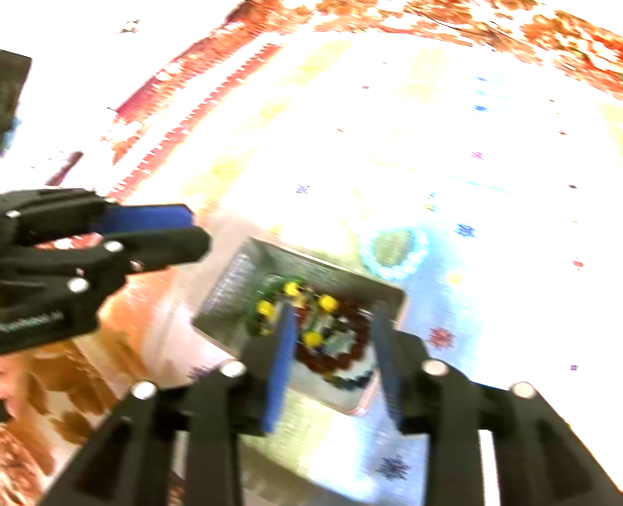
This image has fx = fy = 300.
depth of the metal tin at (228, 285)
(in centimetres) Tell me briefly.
The metal tin at (228, 285) sits about 24.1 centimetres away.
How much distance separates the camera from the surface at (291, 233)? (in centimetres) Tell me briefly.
That's 32.1 centimetres.
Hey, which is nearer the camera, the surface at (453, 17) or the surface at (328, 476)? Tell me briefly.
That's the surface at (328, 476).
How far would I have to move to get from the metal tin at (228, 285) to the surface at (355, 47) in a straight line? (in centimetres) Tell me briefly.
roughly 57.0 centimetres
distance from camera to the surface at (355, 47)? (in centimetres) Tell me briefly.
That's 52.8 centimetres.
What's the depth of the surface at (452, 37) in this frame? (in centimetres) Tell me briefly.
It's roughly 50.7 centimetres from the lens.
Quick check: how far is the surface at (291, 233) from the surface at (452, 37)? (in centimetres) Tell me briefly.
About 62.4 centimetres, straight-line.
